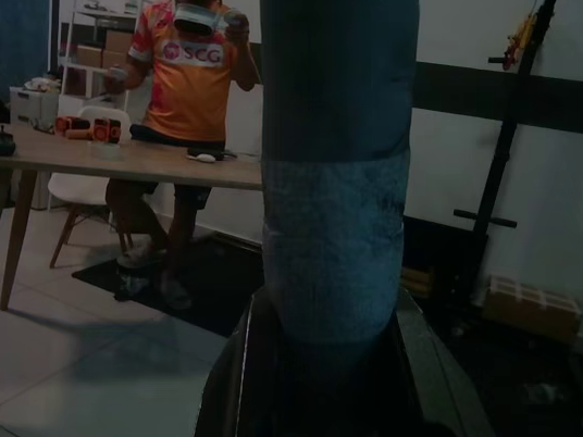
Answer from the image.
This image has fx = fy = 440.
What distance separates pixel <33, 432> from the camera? 4 ft
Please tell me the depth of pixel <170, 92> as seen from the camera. 5 ft
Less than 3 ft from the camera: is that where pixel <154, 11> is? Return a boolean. False
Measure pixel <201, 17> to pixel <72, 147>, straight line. 2 ft
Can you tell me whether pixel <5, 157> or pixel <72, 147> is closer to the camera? Pixel <5, 157>
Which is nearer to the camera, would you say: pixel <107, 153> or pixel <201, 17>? Pixel <107, 153>
